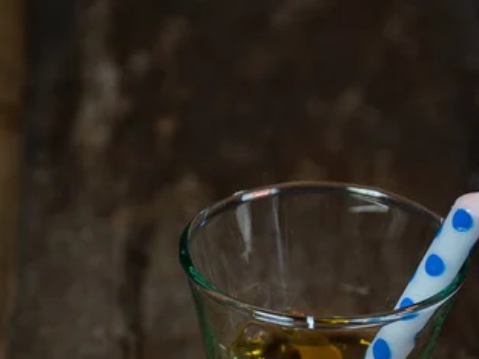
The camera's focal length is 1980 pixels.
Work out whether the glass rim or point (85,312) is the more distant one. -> point (85,312)
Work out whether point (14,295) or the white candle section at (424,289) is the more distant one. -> point (14,295)
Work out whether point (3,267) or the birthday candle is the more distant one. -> point (3,267)
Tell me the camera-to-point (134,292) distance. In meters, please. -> 0.438 m
